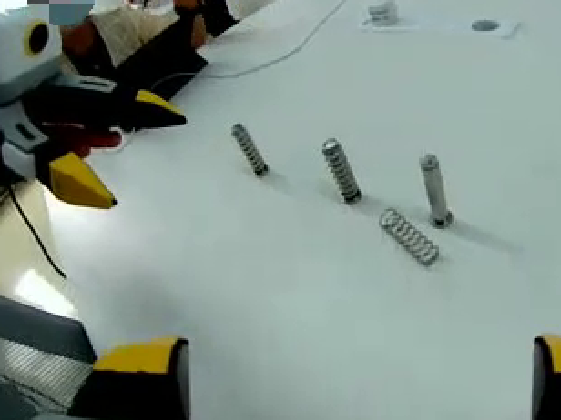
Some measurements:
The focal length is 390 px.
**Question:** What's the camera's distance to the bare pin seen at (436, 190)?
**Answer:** around 22.7 centimetres

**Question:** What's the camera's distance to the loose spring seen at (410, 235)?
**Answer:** around 25.1 centimetres

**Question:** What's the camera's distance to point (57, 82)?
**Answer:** around 26.2 centimetres

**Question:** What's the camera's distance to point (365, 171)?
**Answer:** around 32.2 centimetres

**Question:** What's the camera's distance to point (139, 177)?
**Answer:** around 50.5 centimetres

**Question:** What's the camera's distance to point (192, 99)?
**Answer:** around 63.4 centimetres

